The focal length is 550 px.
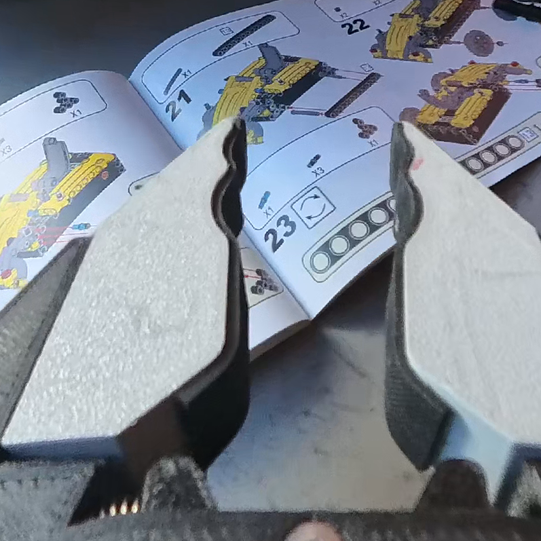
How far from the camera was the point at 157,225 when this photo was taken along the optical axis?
0.321 ft

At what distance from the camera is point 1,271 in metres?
0.181

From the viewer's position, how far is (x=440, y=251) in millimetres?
89

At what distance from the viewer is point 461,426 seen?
0.224 feet

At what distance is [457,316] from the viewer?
0.079 metres

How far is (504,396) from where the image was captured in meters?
0.069

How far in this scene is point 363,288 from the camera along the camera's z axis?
0.184 meters

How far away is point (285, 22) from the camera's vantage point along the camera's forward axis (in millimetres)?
223

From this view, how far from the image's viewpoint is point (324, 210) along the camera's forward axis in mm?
179
